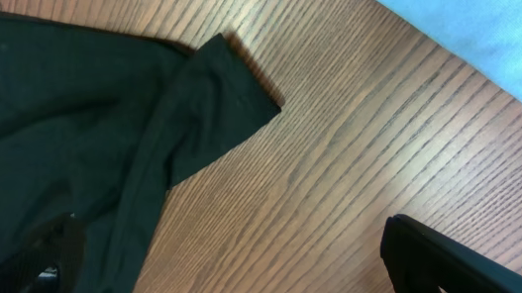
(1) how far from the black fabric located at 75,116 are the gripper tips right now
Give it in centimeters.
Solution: 24
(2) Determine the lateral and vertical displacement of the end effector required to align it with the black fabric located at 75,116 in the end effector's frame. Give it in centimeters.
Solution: 14 left and 5 down
